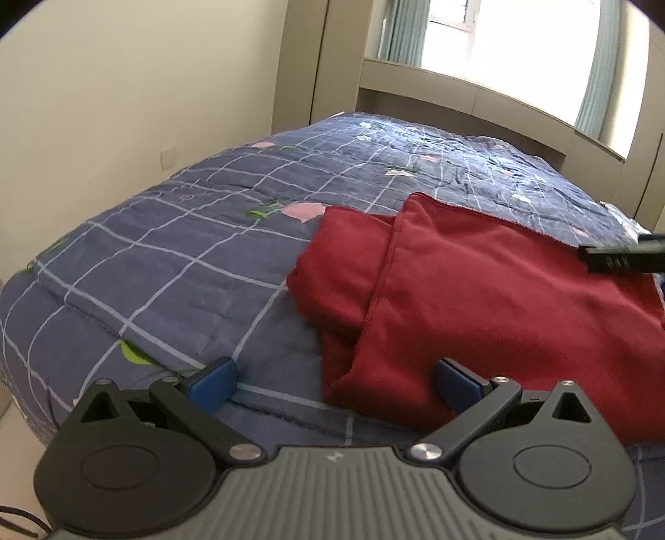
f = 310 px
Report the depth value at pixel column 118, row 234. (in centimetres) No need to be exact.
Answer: 22
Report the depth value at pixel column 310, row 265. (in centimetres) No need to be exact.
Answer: 19
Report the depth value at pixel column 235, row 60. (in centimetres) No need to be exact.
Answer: 121
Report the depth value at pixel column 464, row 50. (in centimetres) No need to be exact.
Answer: 165
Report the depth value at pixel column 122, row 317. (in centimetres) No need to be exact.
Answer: 15
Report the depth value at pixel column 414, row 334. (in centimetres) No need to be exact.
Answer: 15
